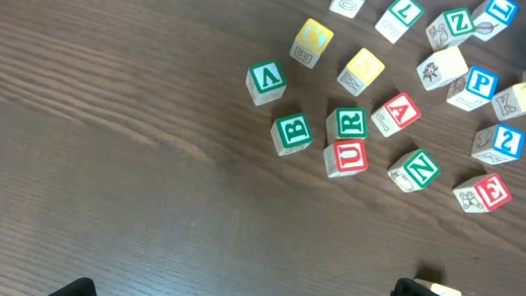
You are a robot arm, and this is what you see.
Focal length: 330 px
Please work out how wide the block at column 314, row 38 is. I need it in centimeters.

3.0 cm

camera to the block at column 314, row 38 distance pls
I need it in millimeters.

328 mm

